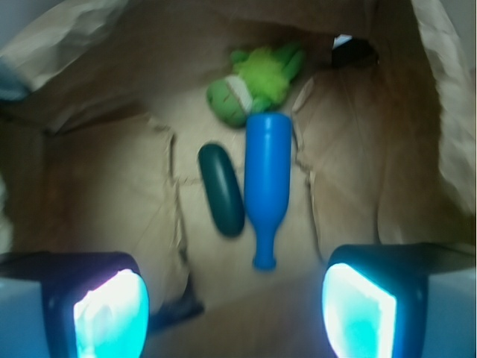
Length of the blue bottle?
11.3 cm.
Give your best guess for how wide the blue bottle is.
3.2 cm.
